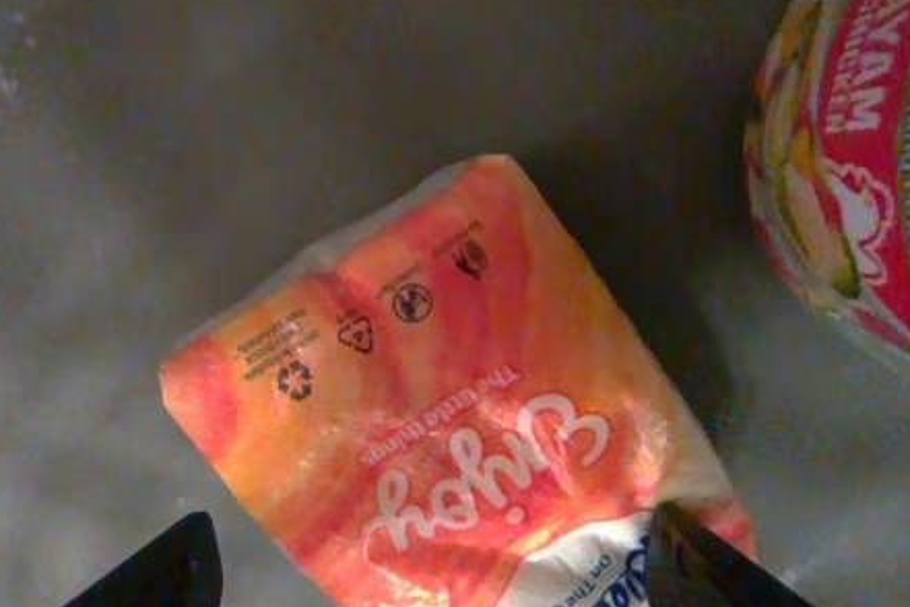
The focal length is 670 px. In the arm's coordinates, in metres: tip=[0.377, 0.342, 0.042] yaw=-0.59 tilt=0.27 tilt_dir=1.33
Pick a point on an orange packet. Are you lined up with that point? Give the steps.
Orange packet: pixel (424, 401)
Spot straight below the gripper: (430, 545)
Offset right in the picture ≈ -0.001 m
Offset up in the picture ≈ 0.023 m
Picture right, in the arm's axes = (cos(yaw), sin(yaw)) = (cos(-0.59), sin(-0.59)) = (0.831, -0.556)
Picture up, in the arm's axes = (-sin(yaw), cos(yaw)) = (0.556, 0.831)
Move = offset right * picture right + offset up * picture up = -0.001 * (0.831, -0.556) + 0.023 * (0.556, 0.831) = (0.012, 0.020) m
Goal = tip + move = (0.377, 0.342) + (0.012, 0.020) = (0.389, 0.362) m
Distance to move = sqrt(0.012^2 + 0.020^2) = 0.023 m
Lined up (within 0.02 m)? 0.023 >= 0.02, so no
